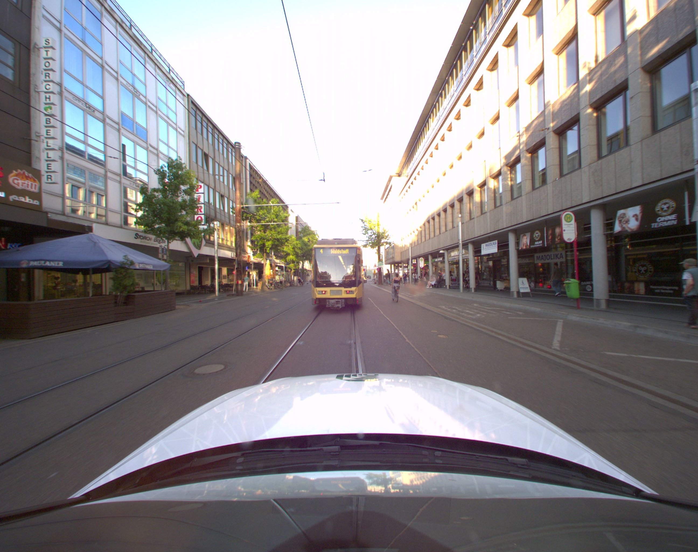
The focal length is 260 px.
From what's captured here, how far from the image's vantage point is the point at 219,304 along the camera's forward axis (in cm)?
1565

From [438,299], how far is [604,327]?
9.49 meters

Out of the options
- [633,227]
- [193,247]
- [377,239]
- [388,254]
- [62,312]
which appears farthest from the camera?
[388,254]

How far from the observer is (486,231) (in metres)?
17.1

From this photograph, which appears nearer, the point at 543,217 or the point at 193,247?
the point at 543,217

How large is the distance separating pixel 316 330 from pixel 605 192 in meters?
10.9

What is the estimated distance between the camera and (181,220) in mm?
13354

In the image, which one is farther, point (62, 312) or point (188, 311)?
point (188, 311)

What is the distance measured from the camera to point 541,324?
307 inches

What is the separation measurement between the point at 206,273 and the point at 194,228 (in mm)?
11230

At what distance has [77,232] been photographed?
36.5ft

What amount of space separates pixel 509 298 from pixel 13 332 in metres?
19.1

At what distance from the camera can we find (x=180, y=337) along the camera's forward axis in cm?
723

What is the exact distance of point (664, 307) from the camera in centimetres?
925

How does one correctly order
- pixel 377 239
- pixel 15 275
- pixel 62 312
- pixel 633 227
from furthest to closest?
1. pixel 377 239
2. pixel 15 275
3. pixel 633 227
4. pixel 62 312

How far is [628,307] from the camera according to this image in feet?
31.6

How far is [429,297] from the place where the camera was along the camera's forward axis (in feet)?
59.2

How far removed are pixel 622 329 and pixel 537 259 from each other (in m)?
12.2

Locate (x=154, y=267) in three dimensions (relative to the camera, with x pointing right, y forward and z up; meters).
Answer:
(-9.11, 11.91, 0.31)

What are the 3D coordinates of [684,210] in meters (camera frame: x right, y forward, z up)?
(9.20, 7.27, 1.75)

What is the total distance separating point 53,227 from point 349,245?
37.8 feet

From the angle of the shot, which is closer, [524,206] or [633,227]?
[633,227]

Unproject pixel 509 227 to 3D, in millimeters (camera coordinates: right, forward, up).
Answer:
(8770, 14734, 2636)
